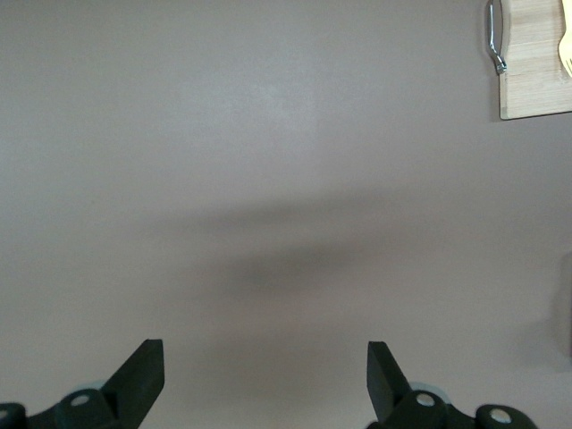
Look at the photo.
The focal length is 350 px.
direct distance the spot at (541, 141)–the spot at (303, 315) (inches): 16
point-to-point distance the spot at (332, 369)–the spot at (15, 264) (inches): 19
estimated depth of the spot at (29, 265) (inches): 19
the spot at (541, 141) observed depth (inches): 19
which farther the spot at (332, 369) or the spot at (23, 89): spot at (332, 369)
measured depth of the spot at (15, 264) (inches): 19
